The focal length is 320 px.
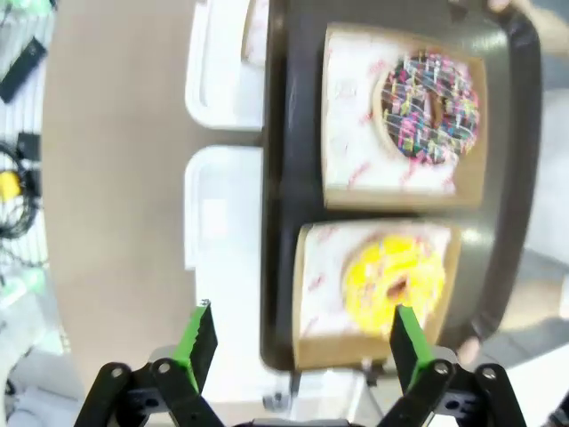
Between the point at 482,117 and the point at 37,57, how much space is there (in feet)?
2.515

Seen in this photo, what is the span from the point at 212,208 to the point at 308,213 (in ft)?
0.840

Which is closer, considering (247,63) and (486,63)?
(486,63)

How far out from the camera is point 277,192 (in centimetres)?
23.3

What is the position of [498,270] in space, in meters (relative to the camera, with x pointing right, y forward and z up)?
(0.252, 0.321, -0.059)

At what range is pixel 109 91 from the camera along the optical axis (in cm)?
40.0

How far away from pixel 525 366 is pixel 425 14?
1.083 m

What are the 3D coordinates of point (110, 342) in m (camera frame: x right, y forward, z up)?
(-0.319, 0.500, -0.221)

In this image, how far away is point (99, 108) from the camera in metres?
0.404

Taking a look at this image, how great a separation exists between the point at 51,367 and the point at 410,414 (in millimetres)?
2176

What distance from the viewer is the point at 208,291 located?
494 mm

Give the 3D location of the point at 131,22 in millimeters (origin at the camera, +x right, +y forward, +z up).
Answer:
(-230, 377, 296)

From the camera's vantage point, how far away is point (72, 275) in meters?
0.459

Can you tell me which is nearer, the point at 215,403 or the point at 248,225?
the point at 248,225

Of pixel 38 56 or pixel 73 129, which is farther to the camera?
pixel 38 56

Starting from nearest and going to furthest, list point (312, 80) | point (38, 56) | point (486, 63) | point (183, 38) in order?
point (312, 80) < point (486, 63) < point (183, 38) < point (38, 56)

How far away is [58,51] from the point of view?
365mm

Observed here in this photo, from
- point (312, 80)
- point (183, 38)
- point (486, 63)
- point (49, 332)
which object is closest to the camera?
point (312, 80)

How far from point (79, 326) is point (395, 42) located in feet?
2.065

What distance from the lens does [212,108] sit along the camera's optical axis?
420 millimetres

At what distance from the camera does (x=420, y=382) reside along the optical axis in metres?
0.082

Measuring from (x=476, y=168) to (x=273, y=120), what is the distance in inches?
6.97

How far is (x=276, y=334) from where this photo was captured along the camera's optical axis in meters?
0.263
